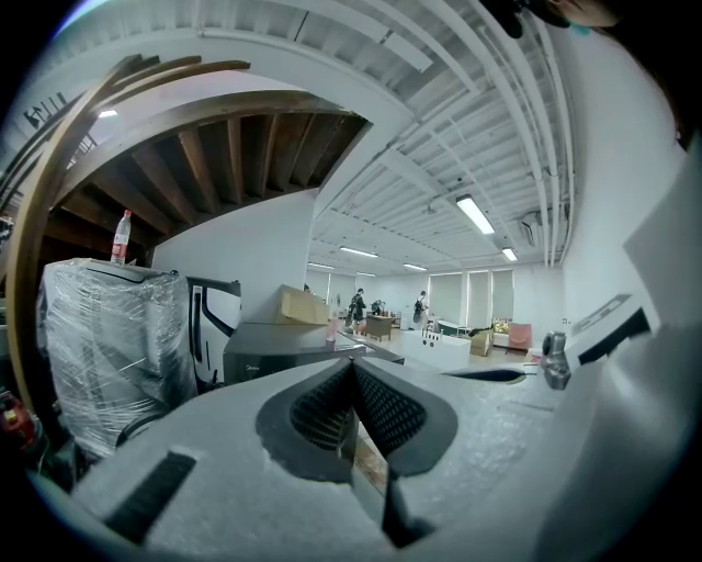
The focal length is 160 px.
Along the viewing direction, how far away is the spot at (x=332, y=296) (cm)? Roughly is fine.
539 centimeters.
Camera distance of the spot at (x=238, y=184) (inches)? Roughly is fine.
49 inches.
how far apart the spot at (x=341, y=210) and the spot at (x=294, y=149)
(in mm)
1813 millimeters.
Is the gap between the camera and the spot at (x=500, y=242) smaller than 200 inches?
Yes.
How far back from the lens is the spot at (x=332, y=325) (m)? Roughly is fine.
0.81 meters.
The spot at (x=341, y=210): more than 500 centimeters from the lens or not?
No.
